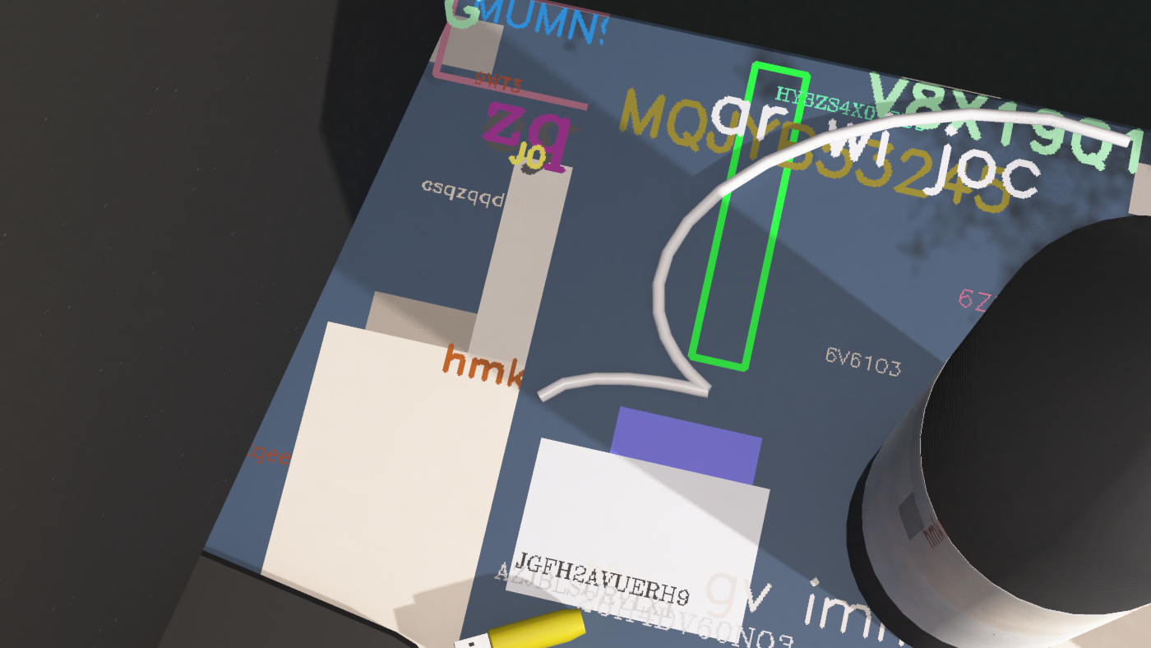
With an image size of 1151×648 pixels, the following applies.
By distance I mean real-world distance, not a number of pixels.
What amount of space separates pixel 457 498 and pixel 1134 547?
0.977 feet

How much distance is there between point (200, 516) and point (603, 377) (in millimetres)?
171

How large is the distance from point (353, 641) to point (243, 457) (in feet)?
0.310

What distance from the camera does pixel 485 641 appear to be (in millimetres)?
701

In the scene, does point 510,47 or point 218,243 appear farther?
point 510,47

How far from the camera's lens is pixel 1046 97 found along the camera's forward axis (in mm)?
1361

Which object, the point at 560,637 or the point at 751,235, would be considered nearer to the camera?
the point at 560,637

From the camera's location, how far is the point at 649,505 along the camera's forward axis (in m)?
0.723

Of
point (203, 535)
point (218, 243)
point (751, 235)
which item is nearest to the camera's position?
point (218, 243)

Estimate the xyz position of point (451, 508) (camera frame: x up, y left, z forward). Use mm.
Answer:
(-64, 43, 723)

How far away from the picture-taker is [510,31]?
766 mm

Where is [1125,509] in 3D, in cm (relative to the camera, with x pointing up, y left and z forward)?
(-4.2, -12.4, 47.1)

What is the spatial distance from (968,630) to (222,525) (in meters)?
0.257

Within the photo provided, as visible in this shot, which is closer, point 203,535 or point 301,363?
point 203,535

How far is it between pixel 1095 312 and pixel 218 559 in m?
0.350

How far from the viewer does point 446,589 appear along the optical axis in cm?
71.6

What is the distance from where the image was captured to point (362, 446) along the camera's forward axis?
72.8 centimetres

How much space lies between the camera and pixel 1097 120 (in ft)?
2.494

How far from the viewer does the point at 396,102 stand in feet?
2.137

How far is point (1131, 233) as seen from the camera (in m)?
0.489

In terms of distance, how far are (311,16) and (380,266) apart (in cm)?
23.2

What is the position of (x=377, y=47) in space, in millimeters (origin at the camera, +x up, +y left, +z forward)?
(79, 57, 599)

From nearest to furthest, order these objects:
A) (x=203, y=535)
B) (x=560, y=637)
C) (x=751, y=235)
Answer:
(x=203, y=535), (x=560, y=637), (x=751, y=235)
